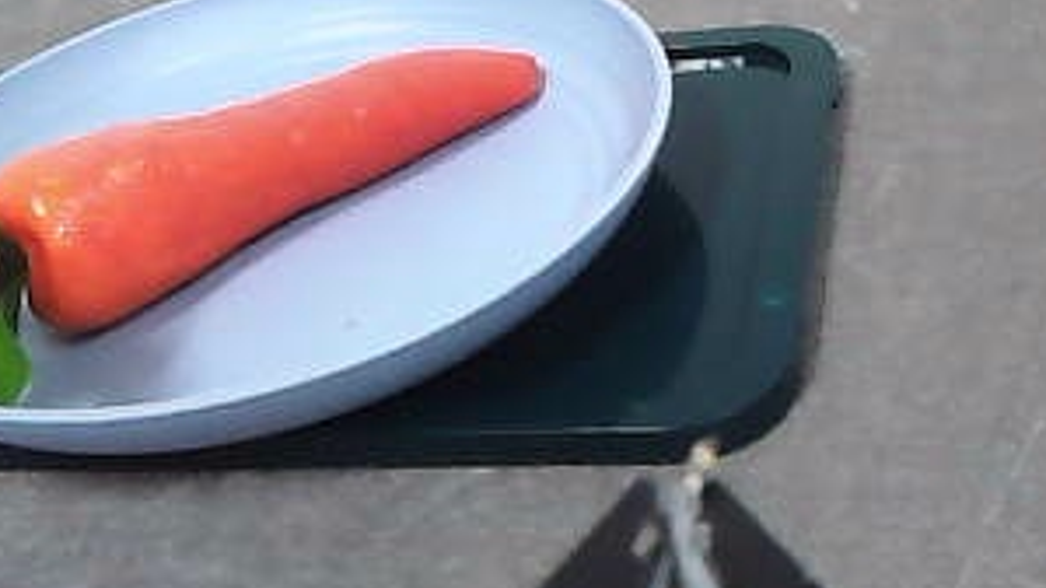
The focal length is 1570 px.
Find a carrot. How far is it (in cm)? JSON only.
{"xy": [124, 211], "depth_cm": 34.2}
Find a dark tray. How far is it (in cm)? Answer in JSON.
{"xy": [673, 344], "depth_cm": 33.0}
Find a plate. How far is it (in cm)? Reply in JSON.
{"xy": [404, 274], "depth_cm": 36.0}
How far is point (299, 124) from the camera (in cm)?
37.2
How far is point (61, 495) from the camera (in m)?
0.328
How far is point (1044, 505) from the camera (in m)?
0.283
